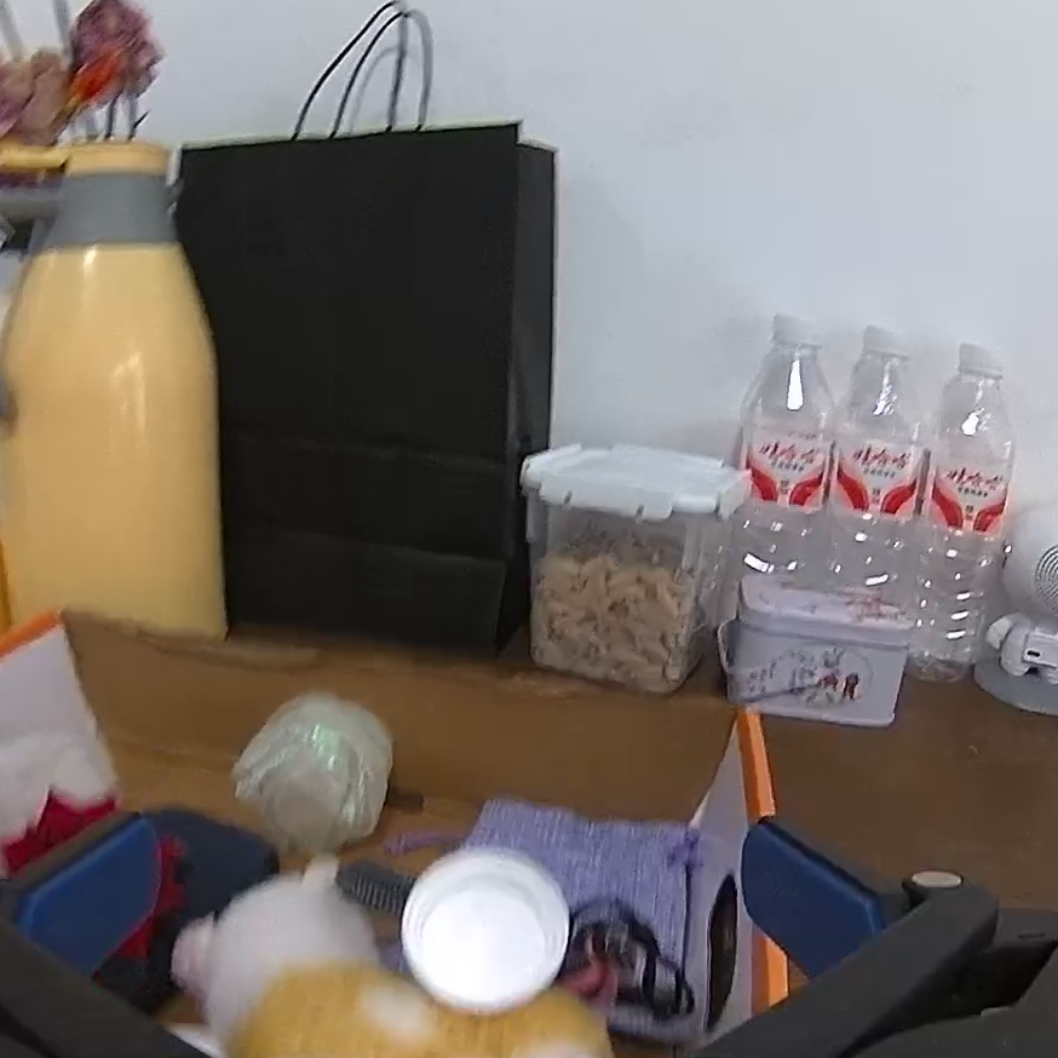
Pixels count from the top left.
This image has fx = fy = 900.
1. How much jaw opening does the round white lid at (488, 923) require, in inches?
1.6
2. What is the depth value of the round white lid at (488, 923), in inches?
8.4
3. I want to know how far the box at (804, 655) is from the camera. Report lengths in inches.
19.0
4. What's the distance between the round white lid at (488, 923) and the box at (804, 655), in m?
0.332
